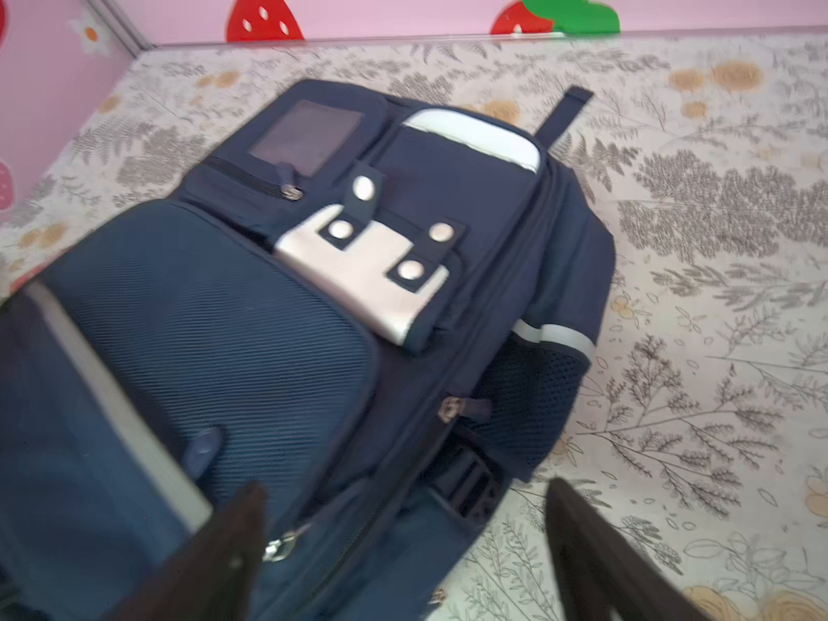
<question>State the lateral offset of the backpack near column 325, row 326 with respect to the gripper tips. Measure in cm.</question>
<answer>Just about 3.9 centimeters to the left.</answer>
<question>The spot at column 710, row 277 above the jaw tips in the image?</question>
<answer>Yes.</answer>
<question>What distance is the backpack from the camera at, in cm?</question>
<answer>The backpack sits about 18.2 centimeters away.</answer>
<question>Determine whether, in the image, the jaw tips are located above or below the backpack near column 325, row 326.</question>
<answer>In the image, the jaw tips are below the backpack near column 325, row 326.</answer>
